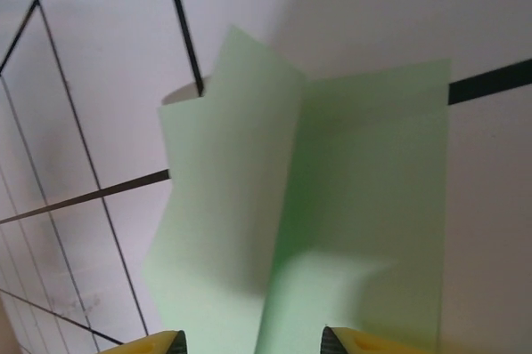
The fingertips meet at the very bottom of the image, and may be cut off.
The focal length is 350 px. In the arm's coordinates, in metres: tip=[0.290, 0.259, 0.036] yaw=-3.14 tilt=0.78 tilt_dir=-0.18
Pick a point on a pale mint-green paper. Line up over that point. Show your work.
Pale mint-green paper: at (358, 261)
Spot straight below the gripper: (307, 308)
Error right in the image: about 0.015 m
Error up in the image: about 0.022 m
Image right, in the arm's axes = (cos(yaw), sin(yaw)) = (cos(-3.14), sin(-3.14)) = (-1.000, -0.002)
Image up, in the arm's axes = (-sin(yaw), cos(yaw)) = (0.002, -1.000)
Move = error right * image right + error up * image up = 0.015 * (-1.000, -0.002) + 0.022 * (0.002, -1.000) = (-0.015, -0.022) m
Goal = tip + move = (0.290, 0.259) + (-0.015, -0.022) = (0.275, 0.237) m
Length of the move = sqrt((-0.015)^2 + (-0.022)^2) = 0.027 m
Lined up to begin with (within 0.02 m)? 0.027 >= 0.02, so no
